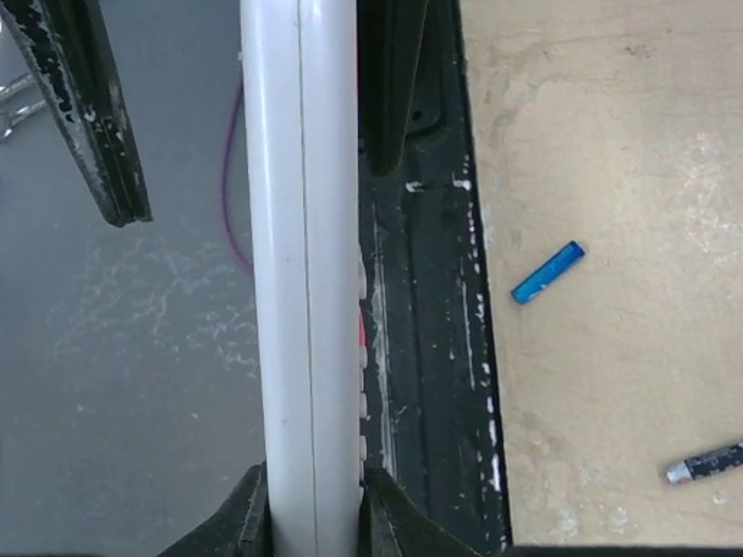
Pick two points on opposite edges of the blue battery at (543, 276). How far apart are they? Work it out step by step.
Physical size ~ 4.3 cm
Edge pixels: (515, 300), (580, 246)
Apparent size = sqrt((580 - 515)**2 + (300 - 246)**2) = 85 px
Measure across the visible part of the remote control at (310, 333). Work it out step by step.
Physical size ~ 1.6 cm
Edge pixels: (259, 335), (357, 333)
Apparent size = sqrt((357 - 259)**2 + (335 - 333)**2) = 98 px
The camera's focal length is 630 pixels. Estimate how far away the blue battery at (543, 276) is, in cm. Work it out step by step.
Distance = focal length * physical size / apparent size = 630 * 4.3 / 85 = 31.9 cm
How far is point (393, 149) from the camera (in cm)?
12.4
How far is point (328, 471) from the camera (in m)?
0.105
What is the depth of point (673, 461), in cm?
29.6
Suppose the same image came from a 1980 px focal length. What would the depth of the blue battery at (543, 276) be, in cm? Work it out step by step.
Distance = focal length * physical size / apparent size = 1980 * 4.3 / 85 = 100.2 cm
